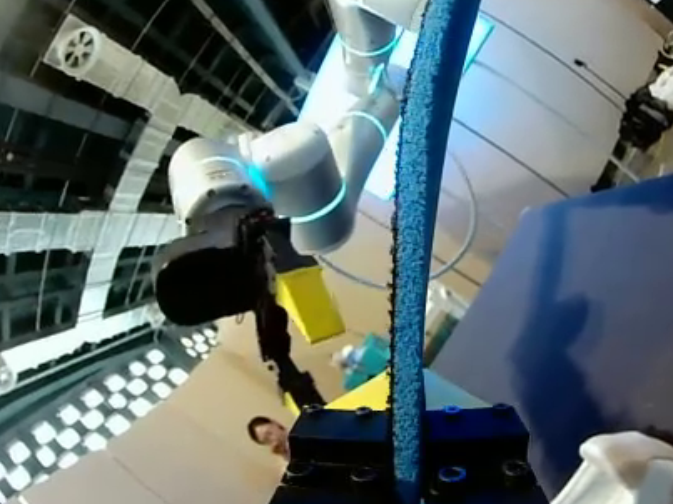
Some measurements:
Q1. Report the depth value at the shoe @ (633, 496). [metres]
A1. 0.11

Q2. Is the gap between the camera and the insole @ (423, 161) smaller than 0.035 m? Write 1 for yes and 0 for no.
A2. 0

Q3. depth of the spot at pixel (323, 336)
[metres]
A3. 0.17

Q4. What's the z-distance of the spot at pixel (273, 189) from the camera in metres?
A4. 0.41

Q5. I want to know how far the spot at pixel (229, 396) is from the camera. [metres]
A5. 2.48

Q6. In this image, is the spot at pixel (581, 131) over 4 m away from the camera? Write 1 for yes and 0 for no.
A6. 0

Q7. How far would I have to move to get from the shoe @ (633, 496) to the spot at pixel (550, 30) in a straight line in metres?
A7. 2.55

Q8. Let me know the depth of the spot at pixel (586, 156). [metres]
A8. 1.79

